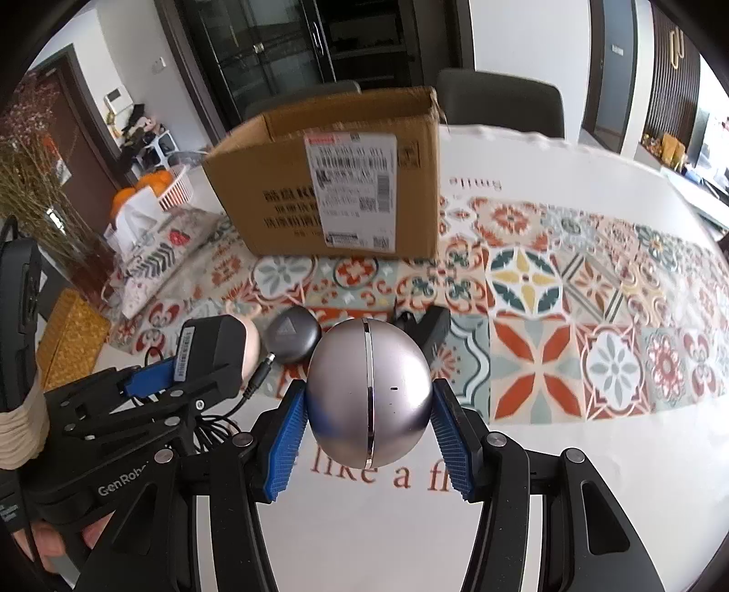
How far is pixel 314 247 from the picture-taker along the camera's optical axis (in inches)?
12.03

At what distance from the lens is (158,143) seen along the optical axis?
1.19m

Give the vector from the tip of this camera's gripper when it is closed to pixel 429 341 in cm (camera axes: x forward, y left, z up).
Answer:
(8.7, -4.7, 1.5)

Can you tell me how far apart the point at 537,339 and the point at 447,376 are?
9.5cm

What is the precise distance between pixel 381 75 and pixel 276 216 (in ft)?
10.75

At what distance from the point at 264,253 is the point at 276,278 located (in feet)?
0.14

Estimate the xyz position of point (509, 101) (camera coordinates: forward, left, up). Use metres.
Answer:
(0.529, -0.384, 0.578)

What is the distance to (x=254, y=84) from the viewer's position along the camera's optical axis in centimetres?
112.4

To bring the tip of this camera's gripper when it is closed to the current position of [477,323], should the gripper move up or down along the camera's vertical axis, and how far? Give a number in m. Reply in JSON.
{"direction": "up", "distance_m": 0.028}

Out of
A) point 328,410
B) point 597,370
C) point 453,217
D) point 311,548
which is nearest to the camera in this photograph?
point 328,410

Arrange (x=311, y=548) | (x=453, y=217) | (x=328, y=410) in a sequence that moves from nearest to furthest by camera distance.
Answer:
(x=328, y=410) → (x=311, y=548) → (x=453, y=217)

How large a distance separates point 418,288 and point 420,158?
128 mm

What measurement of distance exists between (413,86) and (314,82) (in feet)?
1.83

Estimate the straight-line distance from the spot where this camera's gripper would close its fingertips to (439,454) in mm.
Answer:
109

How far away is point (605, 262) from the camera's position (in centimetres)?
25.4

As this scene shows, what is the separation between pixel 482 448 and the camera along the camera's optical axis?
0.07 metres

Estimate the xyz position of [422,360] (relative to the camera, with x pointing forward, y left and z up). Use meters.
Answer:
(0.111, -0.022, -0.019)

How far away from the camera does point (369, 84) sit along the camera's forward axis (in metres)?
2.41

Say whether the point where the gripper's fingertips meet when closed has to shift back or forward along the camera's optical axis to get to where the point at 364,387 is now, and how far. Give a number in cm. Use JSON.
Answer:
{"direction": "back", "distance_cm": 3.1}

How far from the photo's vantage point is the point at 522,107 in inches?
20.68

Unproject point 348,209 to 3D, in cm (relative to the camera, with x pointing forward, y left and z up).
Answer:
(25.1, 1.9, 9.8)

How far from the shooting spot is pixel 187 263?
0.38 m

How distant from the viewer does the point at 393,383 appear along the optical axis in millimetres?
99

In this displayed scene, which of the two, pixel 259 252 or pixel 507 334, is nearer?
pixel 507 334

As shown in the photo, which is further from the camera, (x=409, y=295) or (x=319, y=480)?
(x=409, y=295)

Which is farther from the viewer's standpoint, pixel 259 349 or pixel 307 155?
pixel 259 349

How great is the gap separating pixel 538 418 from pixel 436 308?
12.9 cm
